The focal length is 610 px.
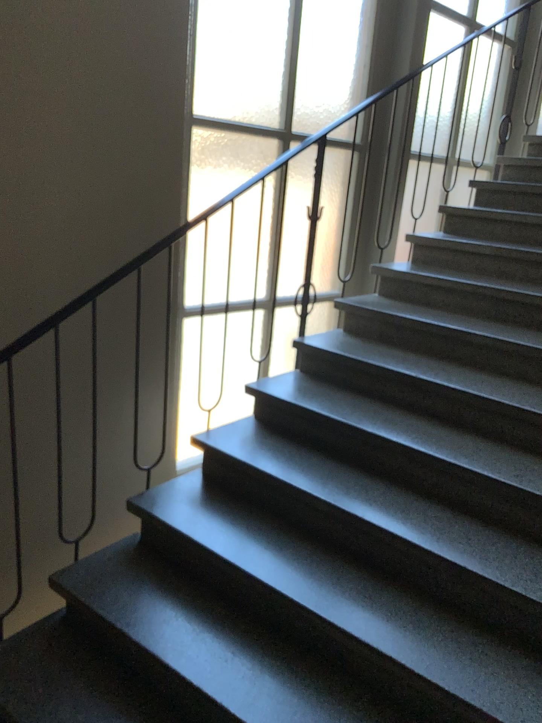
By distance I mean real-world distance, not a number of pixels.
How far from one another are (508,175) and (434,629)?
9.41 feet

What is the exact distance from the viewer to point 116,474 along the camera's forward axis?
8.47 feet

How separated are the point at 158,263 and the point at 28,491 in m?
1.01

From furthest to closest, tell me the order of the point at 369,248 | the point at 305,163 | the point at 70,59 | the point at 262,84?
the point at 369,248, the point at 305,163, the point at 262,84, the point at 70,59

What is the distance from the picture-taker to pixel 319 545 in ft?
6.74

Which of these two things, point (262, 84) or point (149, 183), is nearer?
point (149, 183)

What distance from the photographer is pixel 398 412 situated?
2.49 m

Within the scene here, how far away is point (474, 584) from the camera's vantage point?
1.76 meters

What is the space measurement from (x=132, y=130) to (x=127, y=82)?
0.16 metres

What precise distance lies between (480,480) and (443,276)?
4.38 feet

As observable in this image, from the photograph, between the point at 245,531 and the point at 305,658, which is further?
the point at 245,531

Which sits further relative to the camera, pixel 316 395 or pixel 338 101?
pixel 338 101

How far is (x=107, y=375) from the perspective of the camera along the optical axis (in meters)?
2.44

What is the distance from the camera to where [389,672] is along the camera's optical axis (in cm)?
164

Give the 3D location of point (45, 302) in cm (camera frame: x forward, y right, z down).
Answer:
(219, -81, -18)

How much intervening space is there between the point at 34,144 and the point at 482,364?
6.31ft

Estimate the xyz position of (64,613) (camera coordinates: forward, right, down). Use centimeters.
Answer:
(205, -69, 87)

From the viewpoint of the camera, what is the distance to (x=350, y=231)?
3768mm

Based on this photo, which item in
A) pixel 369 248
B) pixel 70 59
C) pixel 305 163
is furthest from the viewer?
pixel 369 248

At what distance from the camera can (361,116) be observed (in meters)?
2.89

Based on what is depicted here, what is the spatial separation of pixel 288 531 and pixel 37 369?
1.07 metres

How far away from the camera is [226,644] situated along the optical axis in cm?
179

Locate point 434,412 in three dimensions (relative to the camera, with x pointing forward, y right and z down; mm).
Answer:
(2443, 662, 236)
